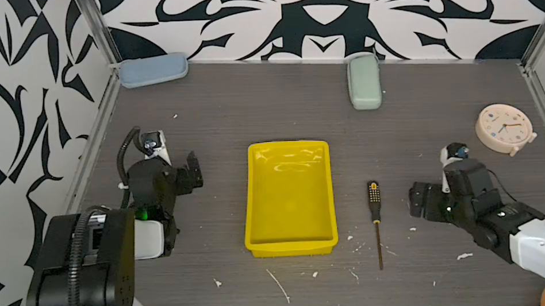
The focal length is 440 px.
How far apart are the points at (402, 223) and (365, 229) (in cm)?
8.1
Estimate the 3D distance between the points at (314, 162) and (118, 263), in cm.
58.5
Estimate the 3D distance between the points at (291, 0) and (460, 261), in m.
0.73
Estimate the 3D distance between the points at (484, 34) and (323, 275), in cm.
78.7
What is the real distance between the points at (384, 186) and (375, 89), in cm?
27.0
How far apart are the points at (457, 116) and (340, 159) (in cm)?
32.1
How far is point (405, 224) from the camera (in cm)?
93.3
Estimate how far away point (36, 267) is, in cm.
47.0
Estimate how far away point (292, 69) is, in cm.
122.7
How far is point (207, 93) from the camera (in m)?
1.22
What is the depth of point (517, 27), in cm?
120.0
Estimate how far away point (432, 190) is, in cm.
79.3
